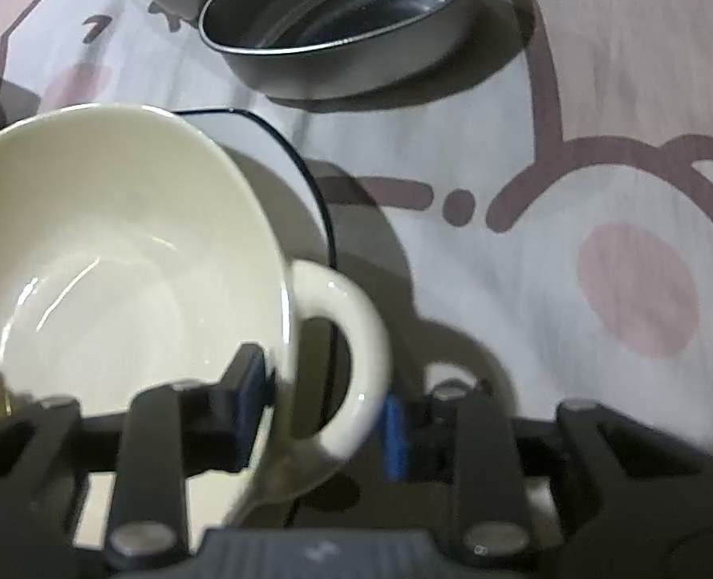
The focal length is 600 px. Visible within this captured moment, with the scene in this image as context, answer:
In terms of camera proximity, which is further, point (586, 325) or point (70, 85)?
point (70, 85)

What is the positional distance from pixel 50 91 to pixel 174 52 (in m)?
0.083

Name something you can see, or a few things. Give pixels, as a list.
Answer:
- plate [287, 168]

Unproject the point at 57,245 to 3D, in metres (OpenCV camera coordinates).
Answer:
(-0.114, -0.015, 0.207)

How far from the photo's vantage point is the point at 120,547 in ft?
0.188

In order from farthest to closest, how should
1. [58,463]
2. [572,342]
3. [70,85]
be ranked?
1. [70,85]
2. [572,342]
3. [58,463]

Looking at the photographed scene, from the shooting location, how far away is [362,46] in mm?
199

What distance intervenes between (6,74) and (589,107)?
0.332 m

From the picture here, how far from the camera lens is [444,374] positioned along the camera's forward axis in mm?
196

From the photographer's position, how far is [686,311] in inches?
7.11

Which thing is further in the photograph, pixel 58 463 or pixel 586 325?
pixel 586 325

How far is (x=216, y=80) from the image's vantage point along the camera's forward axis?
0.261 meters

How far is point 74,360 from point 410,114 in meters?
0.161

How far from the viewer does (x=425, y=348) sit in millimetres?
201

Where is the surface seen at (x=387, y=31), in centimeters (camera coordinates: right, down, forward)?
(1.2, -8.9, 19.5)

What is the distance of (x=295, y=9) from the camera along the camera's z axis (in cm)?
24.2

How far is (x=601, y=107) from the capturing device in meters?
0.211

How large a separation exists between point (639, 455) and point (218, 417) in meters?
0.069
